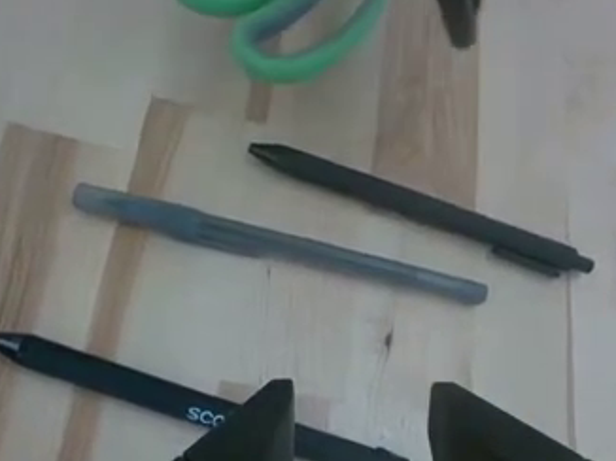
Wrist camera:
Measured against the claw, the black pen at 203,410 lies left.
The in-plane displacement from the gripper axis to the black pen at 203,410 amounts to 4.2 cm left and 4.2 cm down.
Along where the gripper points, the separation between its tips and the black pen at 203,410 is 6.7 cm.
